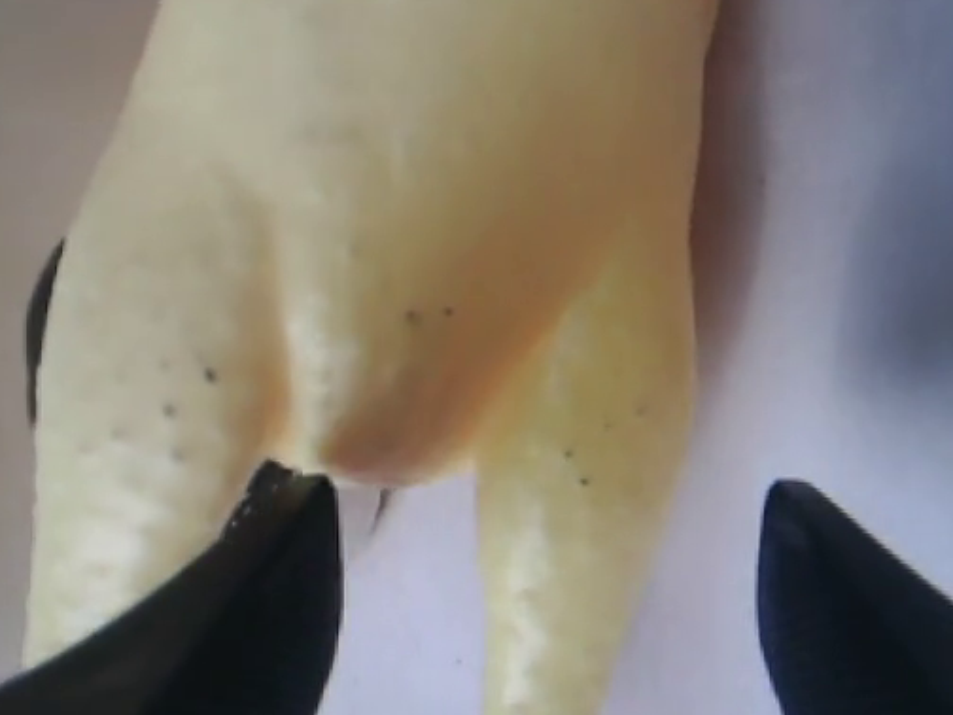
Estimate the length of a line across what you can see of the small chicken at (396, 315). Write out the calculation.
Actual span ≈ 8.5 cm
Edge pixels: (57, 282), (693, 345)
Apparent span = √((693 − 57)² + (345 − 282)²) = 639 px
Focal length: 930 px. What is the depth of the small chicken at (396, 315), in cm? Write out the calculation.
Depth = focal length × actual span / apparent span = 930 × 8.5 / 639 = 12.4 cm
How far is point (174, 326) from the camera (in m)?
0.117
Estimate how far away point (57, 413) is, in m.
0.120
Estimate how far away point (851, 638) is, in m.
0.088
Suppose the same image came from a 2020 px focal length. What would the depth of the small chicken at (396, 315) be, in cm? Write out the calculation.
Depth = focal length × actual span / apparent span = 2020 × 8.5 / 639 = 26.9 cm
